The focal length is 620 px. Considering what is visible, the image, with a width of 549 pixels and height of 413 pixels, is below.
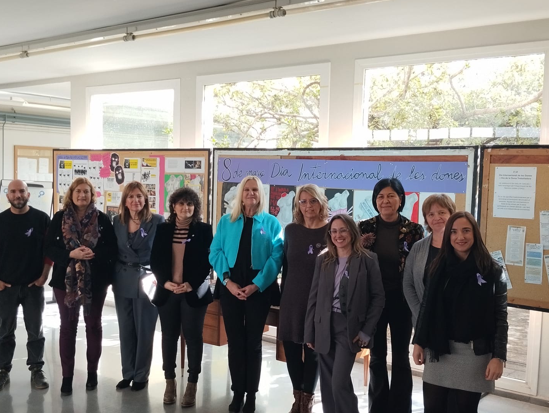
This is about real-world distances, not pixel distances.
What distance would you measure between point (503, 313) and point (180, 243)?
2.15m

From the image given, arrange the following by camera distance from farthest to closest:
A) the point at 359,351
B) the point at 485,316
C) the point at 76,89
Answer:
the point at 76,89, the point at 359,351, the point at 485,316

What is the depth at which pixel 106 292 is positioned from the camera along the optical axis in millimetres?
4541

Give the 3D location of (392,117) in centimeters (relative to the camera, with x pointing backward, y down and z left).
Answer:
(-557, -78, -104)

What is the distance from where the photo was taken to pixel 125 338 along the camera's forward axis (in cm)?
466

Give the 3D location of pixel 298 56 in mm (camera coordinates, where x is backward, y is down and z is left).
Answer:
(-6046, -1443, -228)

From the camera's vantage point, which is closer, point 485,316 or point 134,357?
point 485,316

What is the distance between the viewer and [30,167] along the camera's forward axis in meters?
11.9

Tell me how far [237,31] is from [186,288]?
2.33 m

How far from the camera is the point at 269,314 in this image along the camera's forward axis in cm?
448

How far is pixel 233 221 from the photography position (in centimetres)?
418

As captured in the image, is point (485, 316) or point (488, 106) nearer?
point (485, 316)

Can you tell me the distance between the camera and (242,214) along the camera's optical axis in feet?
13.7

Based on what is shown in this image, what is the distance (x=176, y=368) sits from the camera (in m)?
5.30

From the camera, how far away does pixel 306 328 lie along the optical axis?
3.74 m

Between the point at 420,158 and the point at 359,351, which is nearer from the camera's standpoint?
the point at 359,351

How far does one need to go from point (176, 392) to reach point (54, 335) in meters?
2.20

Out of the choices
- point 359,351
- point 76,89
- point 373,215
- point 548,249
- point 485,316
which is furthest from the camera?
point 76,89

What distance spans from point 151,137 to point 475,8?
162 inches

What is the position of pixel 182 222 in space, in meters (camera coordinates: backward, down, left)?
(-4.32, 0.12, 0.64)

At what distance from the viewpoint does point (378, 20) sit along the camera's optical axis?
4.87 metres

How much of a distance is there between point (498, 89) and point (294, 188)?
1.86 metres

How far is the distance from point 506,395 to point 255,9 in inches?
139
